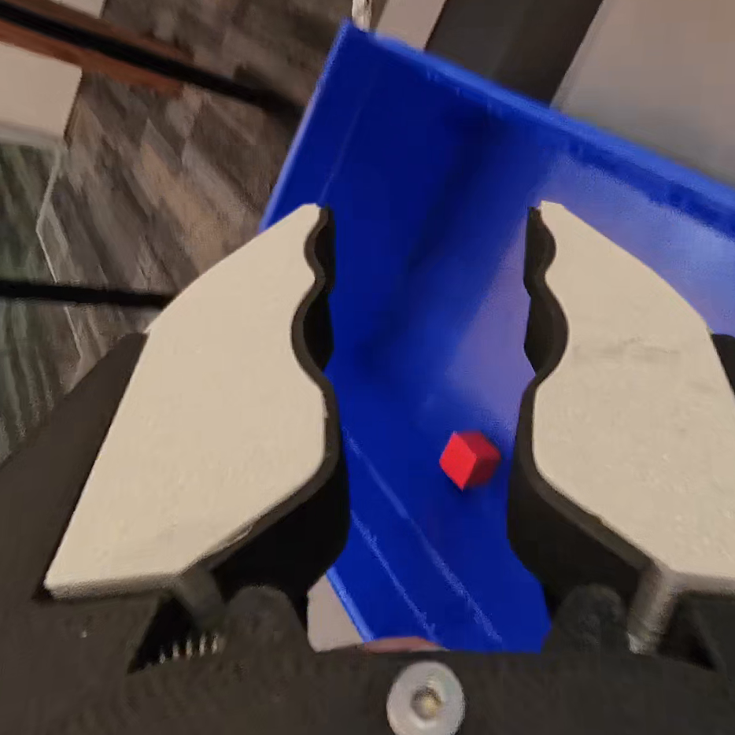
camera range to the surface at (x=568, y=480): 72 millimetres
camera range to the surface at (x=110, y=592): 68 millimetres
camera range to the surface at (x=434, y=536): 324 millimetres
